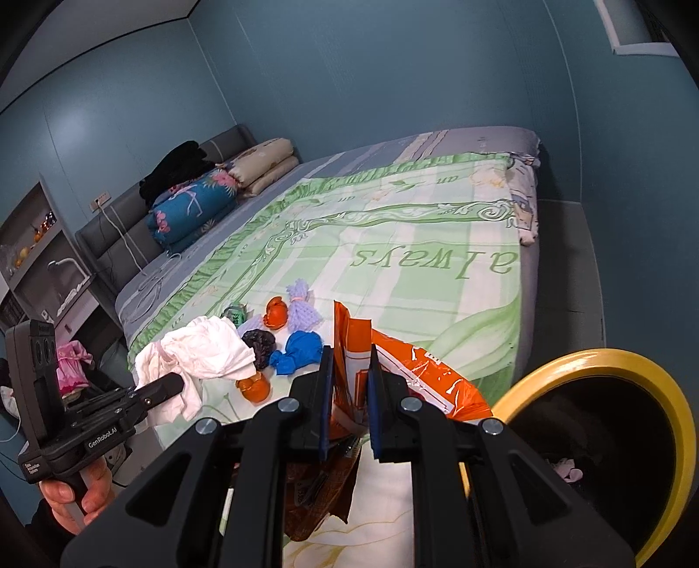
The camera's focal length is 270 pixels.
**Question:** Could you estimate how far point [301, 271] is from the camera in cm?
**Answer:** roughly 65.1 cm

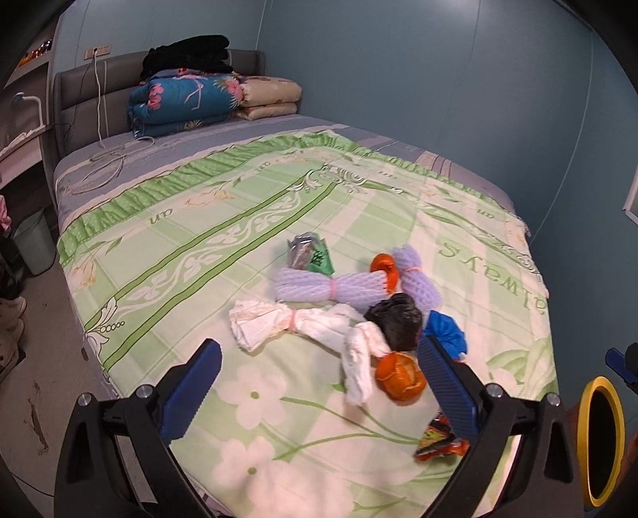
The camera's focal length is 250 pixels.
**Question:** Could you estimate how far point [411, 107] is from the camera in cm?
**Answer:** roughly 130.8 cm

